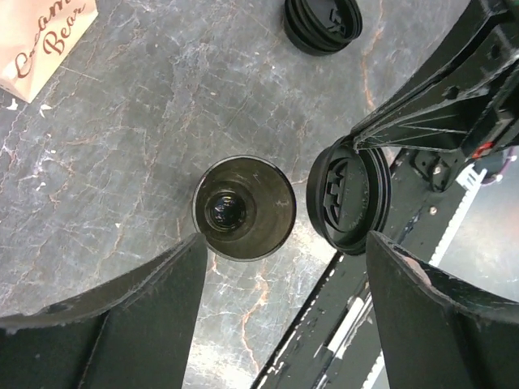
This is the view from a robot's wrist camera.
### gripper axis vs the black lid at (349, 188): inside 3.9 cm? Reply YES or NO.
NO

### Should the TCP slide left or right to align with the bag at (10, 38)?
left

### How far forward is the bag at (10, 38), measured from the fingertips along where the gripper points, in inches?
6.5 in

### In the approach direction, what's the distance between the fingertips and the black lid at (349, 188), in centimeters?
9.9 cm

